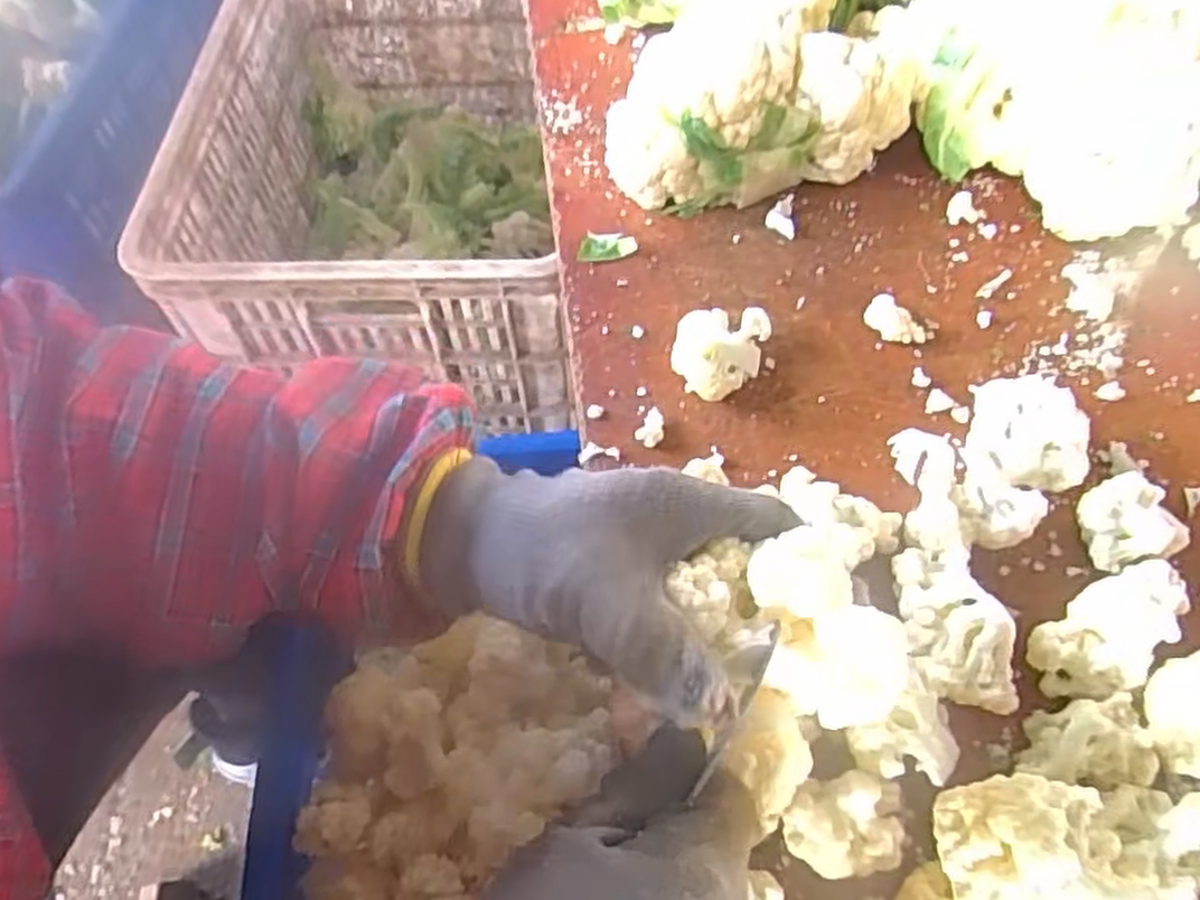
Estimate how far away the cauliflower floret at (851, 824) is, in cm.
32.0
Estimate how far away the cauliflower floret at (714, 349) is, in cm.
45.8
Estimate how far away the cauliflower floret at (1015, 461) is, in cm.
40.7
